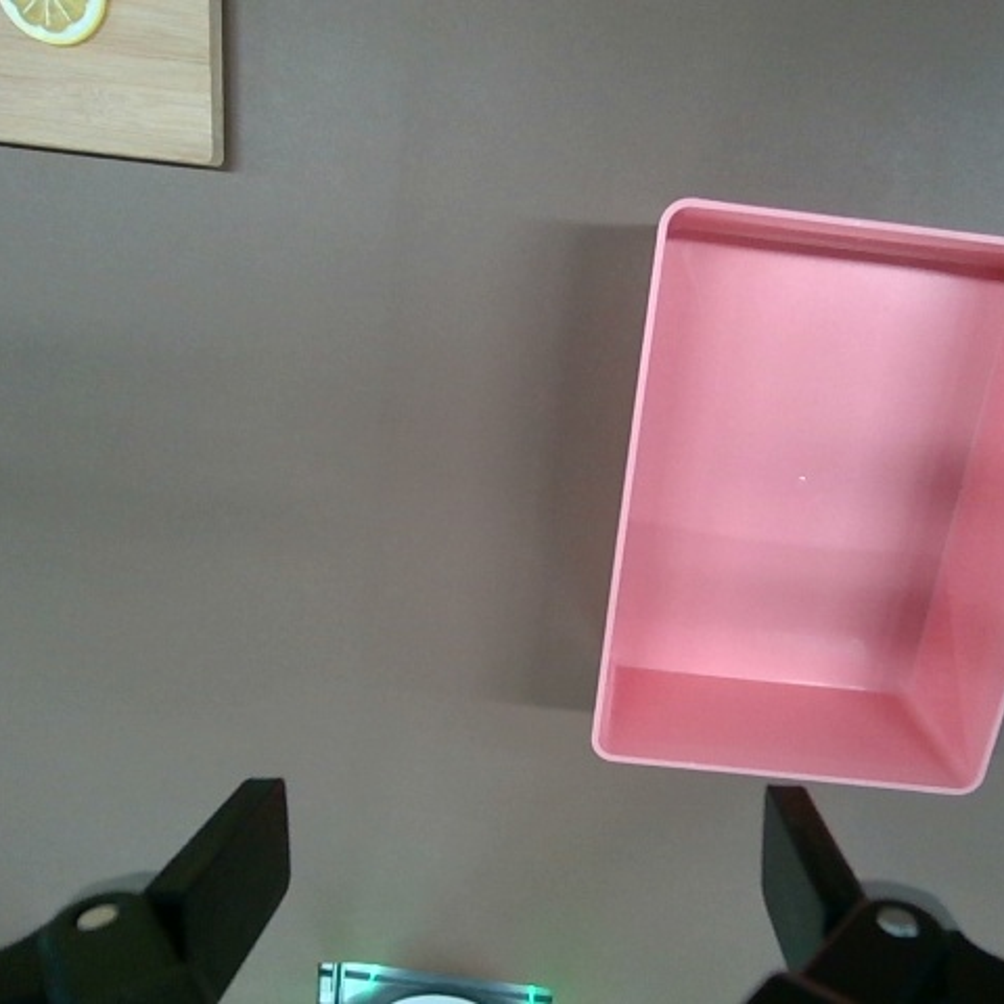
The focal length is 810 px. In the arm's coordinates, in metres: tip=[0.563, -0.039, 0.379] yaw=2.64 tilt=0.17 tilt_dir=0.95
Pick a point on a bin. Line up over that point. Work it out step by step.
Bin: at (634, 607)
Going straight down, the gripper lands at: (575, 433)
Error right in the image ≈ 0.040 m
Error up in the image ≈ -0.123 m
Image right, in the arm's axes = (cos(yaw), sin(yaw)) = (cos(2.64), sin(2.64)) = (-0.877, 0.481)
Image up, in the arm's axes = (-sin(yaw), cos(yaw)) = (-0.481, -0.877)
Move = error right × image right + error up × image up = 0.040 × (-0.877, 0.481) + (-0.123) × (-0.481, -0.877) = (0.024, 0.127) m
Target = tip + move = (0.563, -0.039) + (0.024, 0.127) = (0.587, 0.088) m
Distance to move = √(0.024² + 0.127²) = 0.129 m
Already lined up (within 0.02 m)? 0.129 ≥ 0.02, so no
